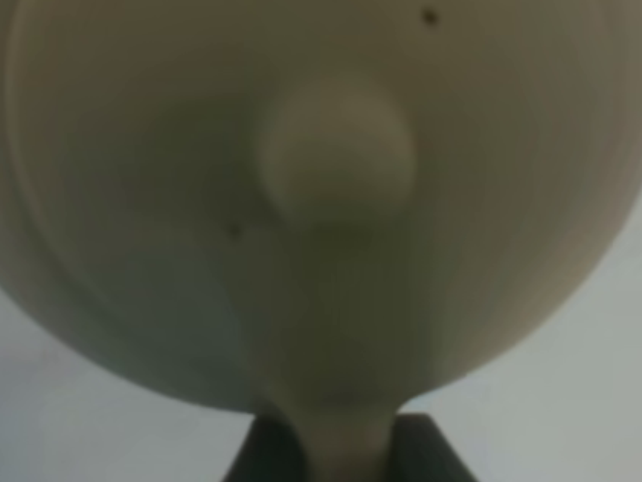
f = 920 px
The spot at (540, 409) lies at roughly 21.8 cm from the camera.
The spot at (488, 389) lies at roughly 21.2 cm from the camera.
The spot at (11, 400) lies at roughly 18.9 cm from the camera.
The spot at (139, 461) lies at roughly 20.4 cm from the camera.
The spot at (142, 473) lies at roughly 20.6 cm from the camera.
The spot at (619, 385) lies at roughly 21.8 cm from the camera.
